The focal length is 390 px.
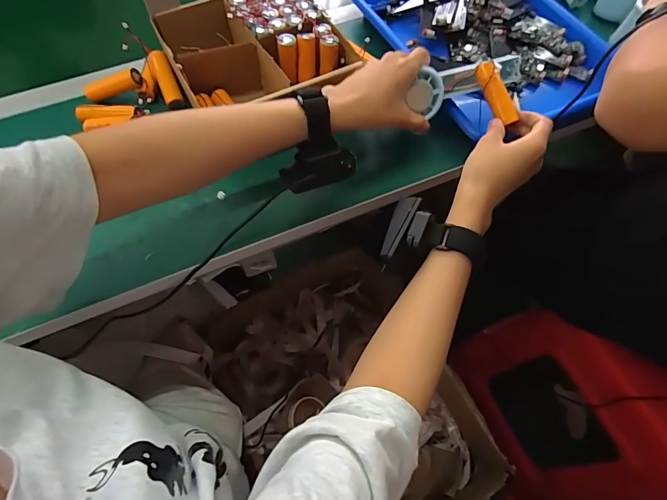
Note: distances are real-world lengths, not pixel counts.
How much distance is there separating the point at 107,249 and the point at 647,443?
714 mm

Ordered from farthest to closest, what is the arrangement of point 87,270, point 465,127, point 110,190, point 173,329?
point 173,329 > point 465,127 > point 87,270 > point 110,190

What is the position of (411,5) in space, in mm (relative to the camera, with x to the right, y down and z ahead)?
(111, -349, 558)

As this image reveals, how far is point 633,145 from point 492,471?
1.856 ft

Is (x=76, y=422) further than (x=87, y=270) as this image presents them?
No

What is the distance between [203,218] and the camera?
0.422m

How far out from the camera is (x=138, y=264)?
396 mm

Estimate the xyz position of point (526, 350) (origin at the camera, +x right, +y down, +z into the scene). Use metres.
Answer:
(0.318, 0.166, 0.645)

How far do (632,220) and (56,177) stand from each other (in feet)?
1.939

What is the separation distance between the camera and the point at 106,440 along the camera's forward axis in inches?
9.36

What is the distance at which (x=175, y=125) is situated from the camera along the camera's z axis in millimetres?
312

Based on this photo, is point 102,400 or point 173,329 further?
point 173,329

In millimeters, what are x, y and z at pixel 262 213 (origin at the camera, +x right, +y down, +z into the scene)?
(-77, -40, 423)

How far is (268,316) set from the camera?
88.8 centimetres

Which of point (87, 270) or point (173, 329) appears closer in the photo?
point (87, 270)

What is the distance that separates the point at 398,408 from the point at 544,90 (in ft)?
1.471

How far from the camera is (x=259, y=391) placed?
31.48 inches

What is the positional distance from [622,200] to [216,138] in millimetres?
494

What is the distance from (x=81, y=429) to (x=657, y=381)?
62.9 centimetres

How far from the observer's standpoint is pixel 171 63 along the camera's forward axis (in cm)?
48.1

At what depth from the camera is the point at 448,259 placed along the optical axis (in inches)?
13.46

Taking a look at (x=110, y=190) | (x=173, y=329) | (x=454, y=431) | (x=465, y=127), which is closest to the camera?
(x=110, y=190)

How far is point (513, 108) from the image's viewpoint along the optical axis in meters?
0.418
